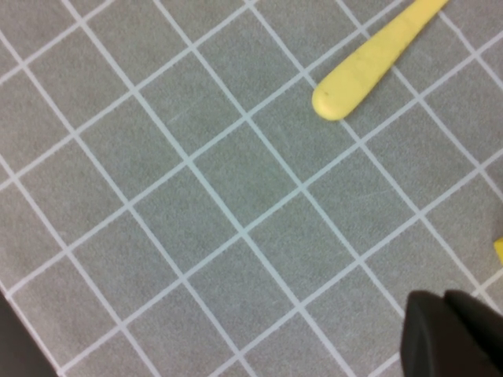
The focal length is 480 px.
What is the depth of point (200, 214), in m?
0.25
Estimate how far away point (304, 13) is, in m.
0.26
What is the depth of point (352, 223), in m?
0.25
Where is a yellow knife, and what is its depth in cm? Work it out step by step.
Location: (348, 84)
Edge pixels: (367, 41), (391, 65)
Size in pixels = sqrt((391 - 367)**2 + (65 - 41)**2) = 34 px
Real size ~ 1.8 cm
Depth = focal length * real size / size in pixels = 480 * 1.8 / 34 = 25.4 cm
